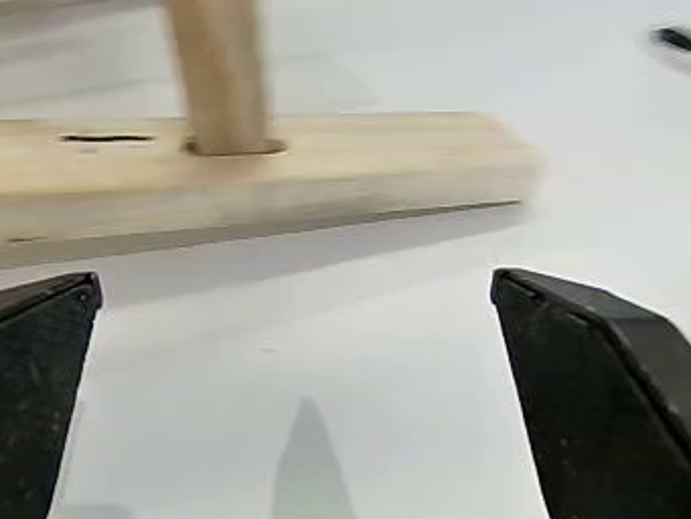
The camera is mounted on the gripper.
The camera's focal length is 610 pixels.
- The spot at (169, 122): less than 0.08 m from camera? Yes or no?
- no
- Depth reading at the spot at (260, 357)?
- 0.173 m
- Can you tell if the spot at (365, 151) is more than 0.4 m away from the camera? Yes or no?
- no
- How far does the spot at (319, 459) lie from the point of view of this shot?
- 0.157 m
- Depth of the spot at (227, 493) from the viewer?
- 0.148 m
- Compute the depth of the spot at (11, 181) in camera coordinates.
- 0.166 m
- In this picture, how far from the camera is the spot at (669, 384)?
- 0.066 m
